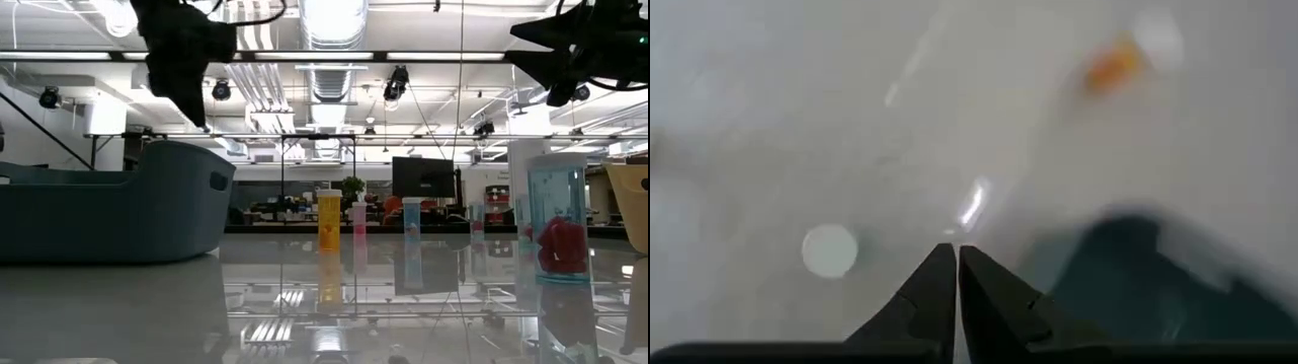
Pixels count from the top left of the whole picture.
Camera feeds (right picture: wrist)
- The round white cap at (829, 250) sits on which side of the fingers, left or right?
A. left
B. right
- A
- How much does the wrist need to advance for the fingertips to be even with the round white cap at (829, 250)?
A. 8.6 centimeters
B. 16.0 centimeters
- A
